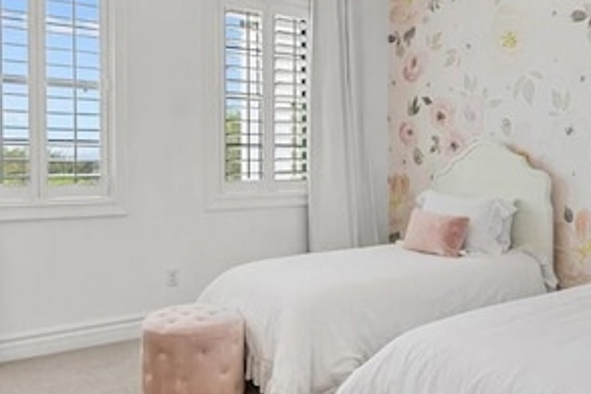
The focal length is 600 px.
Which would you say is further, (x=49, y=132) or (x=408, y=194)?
(x=408, y=194)

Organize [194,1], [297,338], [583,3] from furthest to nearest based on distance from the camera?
[194,1]
[583,3]
[297,338]

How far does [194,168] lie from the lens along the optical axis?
13.2 ft

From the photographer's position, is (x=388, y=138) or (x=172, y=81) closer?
(x=172, y=81)

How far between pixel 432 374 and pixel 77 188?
102 inches

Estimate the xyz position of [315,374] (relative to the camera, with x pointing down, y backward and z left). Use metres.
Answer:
(0.75, -2.54, -0.09)

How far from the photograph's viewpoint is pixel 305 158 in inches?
177

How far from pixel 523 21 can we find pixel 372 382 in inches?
106

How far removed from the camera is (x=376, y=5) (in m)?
4.74

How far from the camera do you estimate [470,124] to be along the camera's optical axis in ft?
13.5

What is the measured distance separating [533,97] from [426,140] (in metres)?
0.98

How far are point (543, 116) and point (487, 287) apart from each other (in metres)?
1.21

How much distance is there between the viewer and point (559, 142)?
3554 mm

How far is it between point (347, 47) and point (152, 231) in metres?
1.97

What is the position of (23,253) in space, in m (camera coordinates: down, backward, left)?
(0.32, -3.53, 1.55)

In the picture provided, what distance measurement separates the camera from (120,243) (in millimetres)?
3811

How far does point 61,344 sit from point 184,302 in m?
0.78

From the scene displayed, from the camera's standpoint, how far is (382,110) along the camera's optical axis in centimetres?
483

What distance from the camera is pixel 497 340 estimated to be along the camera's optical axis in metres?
1.89

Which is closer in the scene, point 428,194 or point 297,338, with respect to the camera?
point 297,338

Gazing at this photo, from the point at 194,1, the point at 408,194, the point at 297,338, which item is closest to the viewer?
the point at 297,338

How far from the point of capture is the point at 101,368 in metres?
3.35

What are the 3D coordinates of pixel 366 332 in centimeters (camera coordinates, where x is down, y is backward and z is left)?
(61, -269, -32)
